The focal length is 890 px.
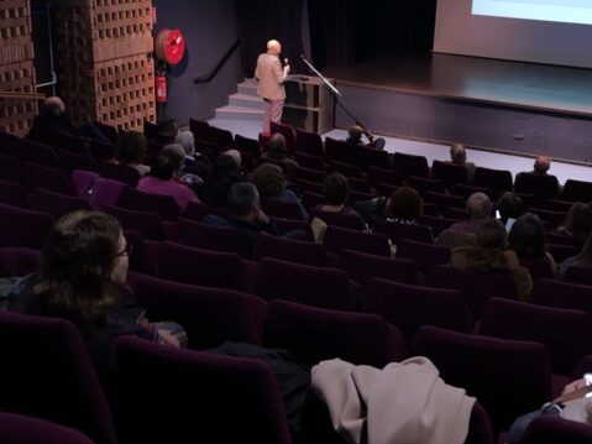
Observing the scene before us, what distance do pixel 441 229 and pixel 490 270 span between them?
2.38m

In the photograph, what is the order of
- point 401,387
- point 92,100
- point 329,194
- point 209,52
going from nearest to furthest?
1. point 401,387
2. point 329,194
3. point 92,100
4. point 209,52

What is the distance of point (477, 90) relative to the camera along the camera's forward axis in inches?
486

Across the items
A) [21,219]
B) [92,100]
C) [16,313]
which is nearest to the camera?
[16,313]

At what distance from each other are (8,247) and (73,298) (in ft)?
5.20

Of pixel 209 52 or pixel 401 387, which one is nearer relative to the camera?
pixel 401 387

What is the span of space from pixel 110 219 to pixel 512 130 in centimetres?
953

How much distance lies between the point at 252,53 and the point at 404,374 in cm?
1248

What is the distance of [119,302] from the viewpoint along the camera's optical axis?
10.3ft

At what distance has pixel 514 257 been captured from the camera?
15.7 feet

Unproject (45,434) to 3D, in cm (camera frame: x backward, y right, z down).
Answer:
(-218, -59, 50)

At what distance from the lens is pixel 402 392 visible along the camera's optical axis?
7.28ft

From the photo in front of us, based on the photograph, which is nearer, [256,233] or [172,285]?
[172,285]

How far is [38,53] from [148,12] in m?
1.65

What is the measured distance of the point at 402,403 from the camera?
2.20 meters

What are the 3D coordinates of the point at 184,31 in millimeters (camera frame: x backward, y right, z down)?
(-12994, -1596, -2754)

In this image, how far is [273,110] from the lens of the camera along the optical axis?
41.4 feet

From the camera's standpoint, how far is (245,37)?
14.2 meters

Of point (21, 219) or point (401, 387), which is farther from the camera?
point (21, 219)

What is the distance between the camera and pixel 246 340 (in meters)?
3.50

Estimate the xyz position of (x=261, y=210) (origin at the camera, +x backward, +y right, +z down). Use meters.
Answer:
(-6.23, -0.23, -0.08)

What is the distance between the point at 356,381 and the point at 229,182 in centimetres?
421

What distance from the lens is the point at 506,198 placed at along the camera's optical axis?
6.85 meters
